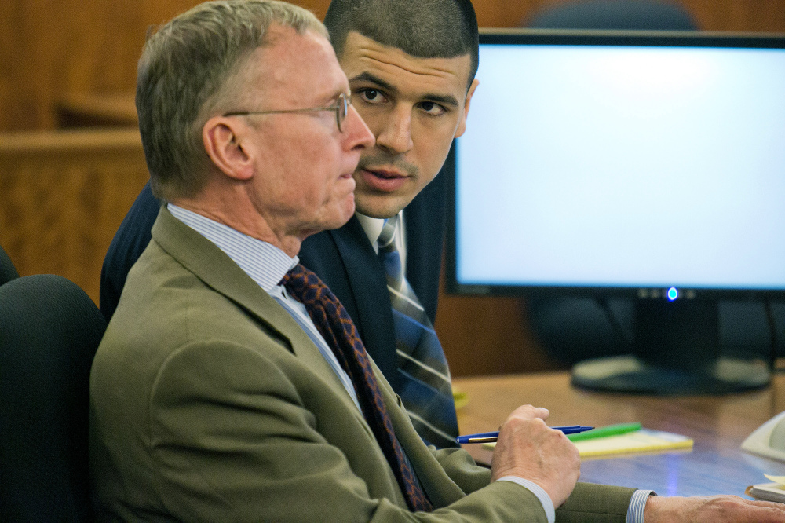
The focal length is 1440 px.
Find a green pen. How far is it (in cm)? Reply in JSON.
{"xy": [605, 431], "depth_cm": 166.5}
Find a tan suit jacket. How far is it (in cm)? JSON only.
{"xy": [255, 413], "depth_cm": 117.4}
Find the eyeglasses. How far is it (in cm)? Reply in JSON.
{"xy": [337, 108], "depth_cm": 132.9}
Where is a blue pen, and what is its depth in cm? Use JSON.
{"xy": [494, 434], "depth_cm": 146.4}
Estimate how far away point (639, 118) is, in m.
1.874
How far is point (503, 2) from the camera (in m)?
2.582
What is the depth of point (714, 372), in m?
1.913
